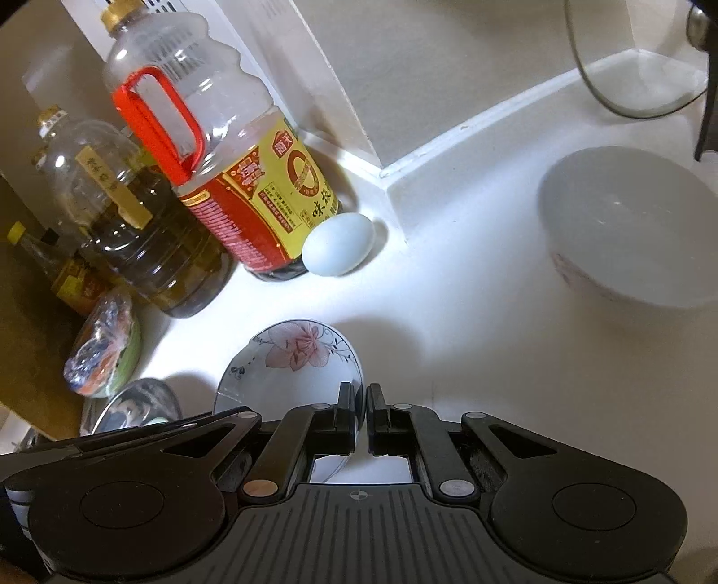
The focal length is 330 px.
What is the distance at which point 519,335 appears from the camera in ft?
0.59

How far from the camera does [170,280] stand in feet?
1.04

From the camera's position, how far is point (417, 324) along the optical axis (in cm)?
21.7

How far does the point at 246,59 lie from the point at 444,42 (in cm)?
24.7

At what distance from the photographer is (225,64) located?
0.646 ft

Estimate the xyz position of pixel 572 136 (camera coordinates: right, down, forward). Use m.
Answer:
(0.219, -0.178, 0.257)

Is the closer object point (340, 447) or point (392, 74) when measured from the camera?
point (340, 447)

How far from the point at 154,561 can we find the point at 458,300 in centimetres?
20.9

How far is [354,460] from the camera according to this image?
0.18 m

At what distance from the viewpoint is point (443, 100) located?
0.21 meters

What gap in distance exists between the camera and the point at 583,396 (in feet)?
0.47

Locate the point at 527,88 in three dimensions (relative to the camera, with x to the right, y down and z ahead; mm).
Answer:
(158, -206, 231)

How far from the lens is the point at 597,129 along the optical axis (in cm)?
25.0

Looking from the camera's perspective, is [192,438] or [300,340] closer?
[192,438]

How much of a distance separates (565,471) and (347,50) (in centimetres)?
23.4

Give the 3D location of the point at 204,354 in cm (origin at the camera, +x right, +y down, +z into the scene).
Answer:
(-14.6, 4.1, 29.9)

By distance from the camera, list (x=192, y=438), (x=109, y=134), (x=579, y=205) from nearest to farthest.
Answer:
1. (x=192, y=438)
2. (x=579, y=205)
3. (x=109, y=134)

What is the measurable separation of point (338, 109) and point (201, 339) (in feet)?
0.82

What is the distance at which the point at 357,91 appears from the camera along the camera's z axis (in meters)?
0.19

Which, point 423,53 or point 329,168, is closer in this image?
point 423,53

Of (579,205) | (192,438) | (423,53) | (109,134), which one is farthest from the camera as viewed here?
(109,134)

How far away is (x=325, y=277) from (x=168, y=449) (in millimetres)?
225

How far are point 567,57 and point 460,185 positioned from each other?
211 mm
